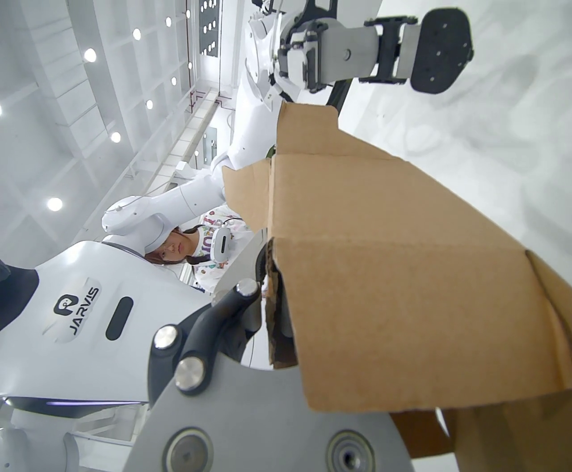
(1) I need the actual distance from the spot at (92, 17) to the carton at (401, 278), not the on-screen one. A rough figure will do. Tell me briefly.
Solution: 6.0 m or so.
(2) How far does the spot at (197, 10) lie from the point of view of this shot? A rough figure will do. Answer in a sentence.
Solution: It's roughly 5.0 m from the lens.
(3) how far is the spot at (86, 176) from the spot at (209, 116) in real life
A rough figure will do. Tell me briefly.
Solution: Roughly 3.4 m.
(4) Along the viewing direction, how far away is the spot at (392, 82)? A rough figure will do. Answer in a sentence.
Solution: The camera is 0.2 m from the spot at (392, 82).
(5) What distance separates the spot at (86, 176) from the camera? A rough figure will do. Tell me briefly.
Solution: About 4.1 m.
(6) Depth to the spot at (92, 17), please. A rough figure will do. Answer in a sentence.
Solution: The depth is 3.3 m.
